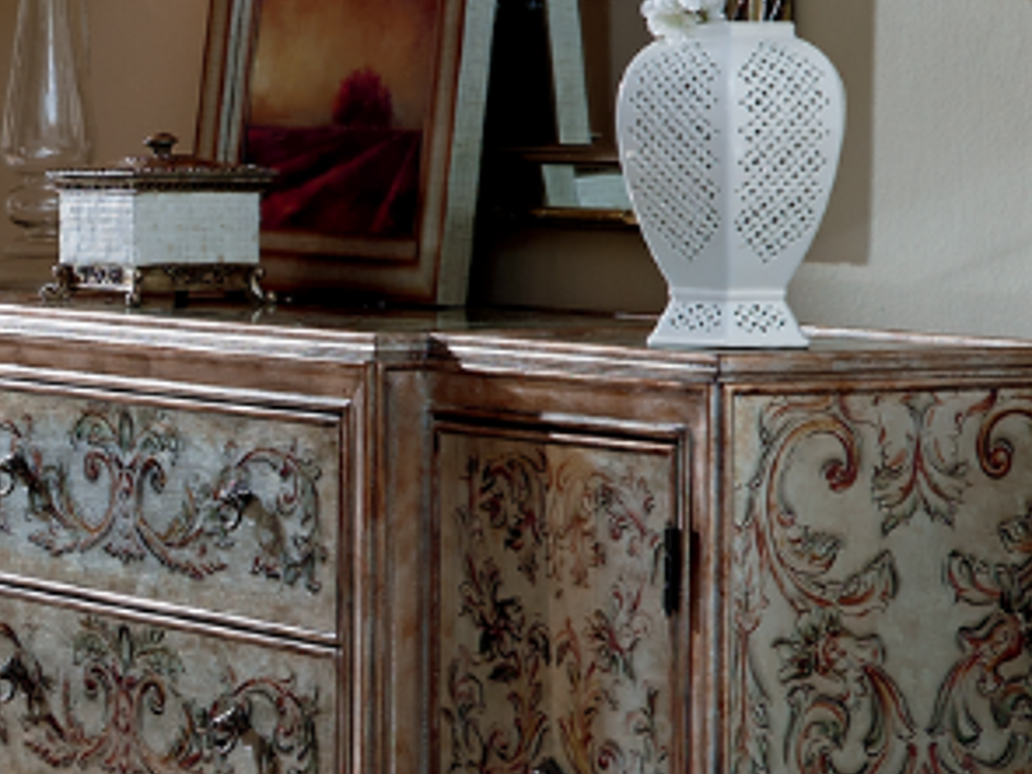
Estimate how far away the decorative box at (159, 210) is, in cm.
352.1
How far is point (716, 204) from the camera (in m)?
2.910
